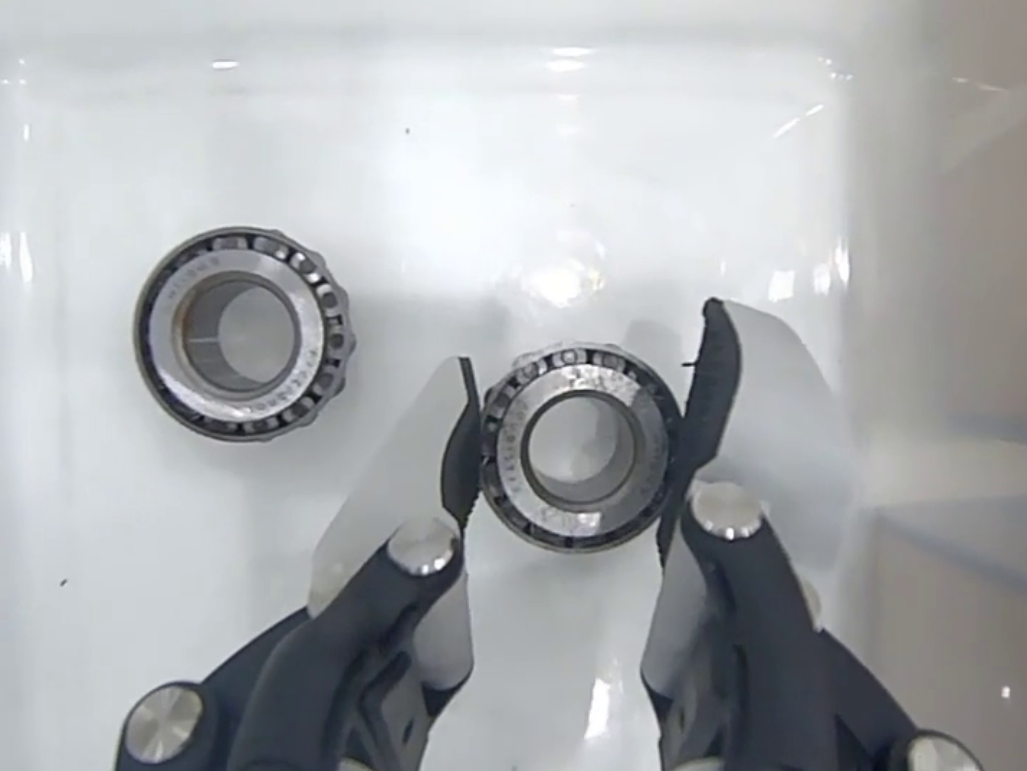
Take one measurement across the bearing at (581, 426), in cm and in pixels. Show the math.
Real size: about 3.5 cm
Endpoints: (578, 553), (583, 344)
Apparent size = sqrt((583 - 578)^2 + (553 - 344)^2) = 209 px
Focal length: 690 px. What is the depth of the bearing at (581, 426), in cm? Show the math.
Distance = focal length * real size / apparent size = 690 * 3.5 / 209 = 11.6 cm
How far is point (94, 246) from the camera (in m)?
0.132
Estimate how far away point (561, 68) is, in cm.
13.5
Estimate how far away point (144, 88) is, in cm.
13.1
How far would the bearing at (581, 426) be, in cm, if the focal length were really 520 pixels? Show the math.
Distance = focal length * real size / apparent size = 520 * 3.5 / 209 = 8.7 cm
